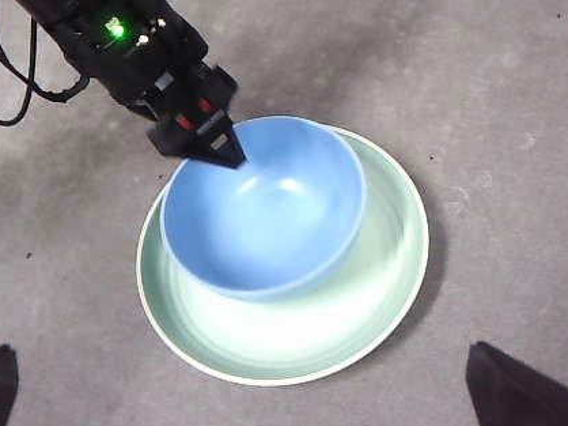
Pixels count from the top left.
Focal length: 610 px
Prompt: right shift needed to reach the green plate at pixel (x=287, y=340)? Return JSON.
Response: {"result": true}

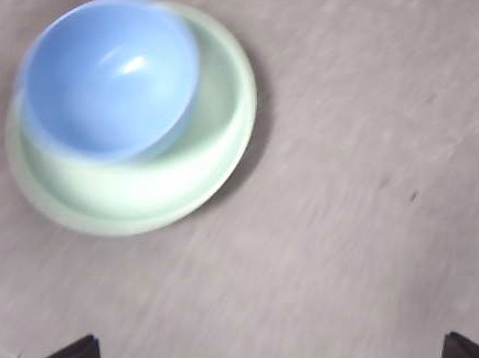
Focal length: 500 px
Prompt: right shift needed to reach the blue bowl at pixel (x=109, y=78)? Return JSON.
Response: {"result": false}

